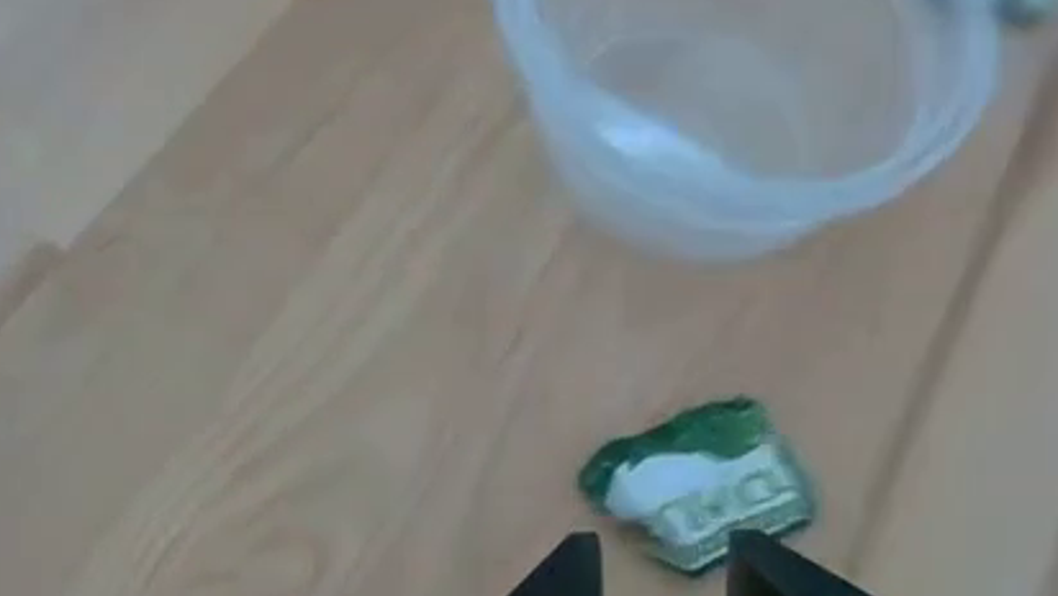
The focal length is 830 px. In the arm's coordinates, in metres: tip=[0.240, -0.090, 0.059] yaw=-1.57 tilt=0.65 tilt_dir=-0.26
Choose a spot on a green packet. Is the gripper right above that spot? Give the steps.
Green packet: pixel (697, 479)
Spot straight below the gripper: (565, 593)
Gap right in the image ≈ 0.029 m
Gap up in the image ≈ 0.026 m
Image right, in the arm's axes = (cos(yaw), sin(yaw)) = (cos(-1.57), sin(-1.57)) = (0.001, -1.000)
Image up, in the arm's axes = (-sin(yaw), cos(yaw)) = (1.000, 0.001)
Move = gap right × image right + gap up × image up = 0.029 × (0.001, -1.000) + 0.026 × (1.000, 0.001) = (0.026, -0.029) m
Target = tip + move = (0.240, -0.090) + (0.026, -0.029) = (0.266, -0.119) m
Length of the move = √(0.026² + (-0.029)²) = 0.039 m
Lined up (within 0.02 m)? 0.039 ≥ 0.02, so no
